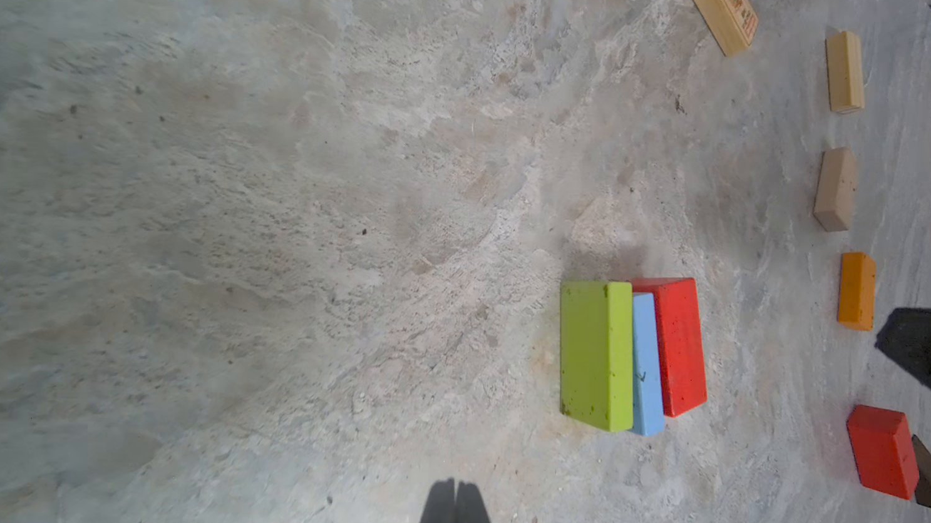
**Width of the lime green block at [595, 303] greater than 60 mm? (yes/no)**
No

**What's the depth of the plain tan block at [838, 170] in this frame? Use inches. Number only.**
13.6

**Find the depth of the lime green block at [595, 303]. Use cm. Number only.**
19.1

